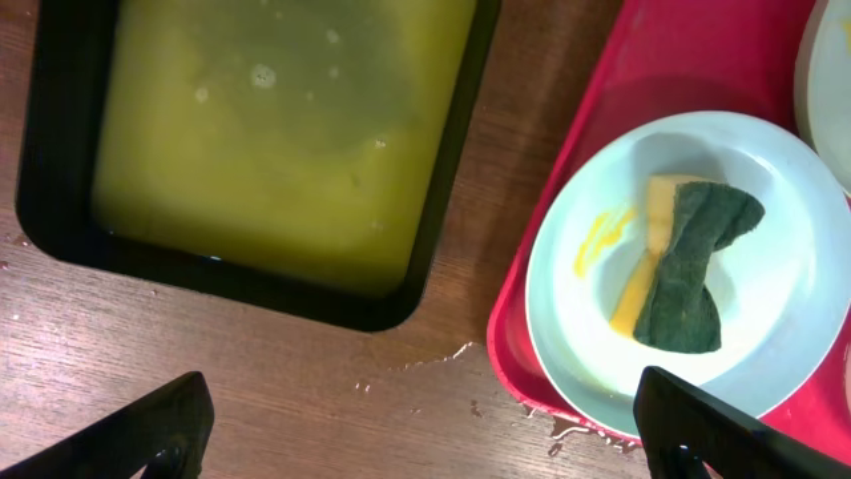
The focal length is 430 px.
If the tray at x=698, y=55 were pushed to the right in the image, would it end up nearer the photo's centre?
Answer: no
To slide the plate at x=778, y=281 to the nearest side edge of the photo, which way should it move, left or right?
Answer: right
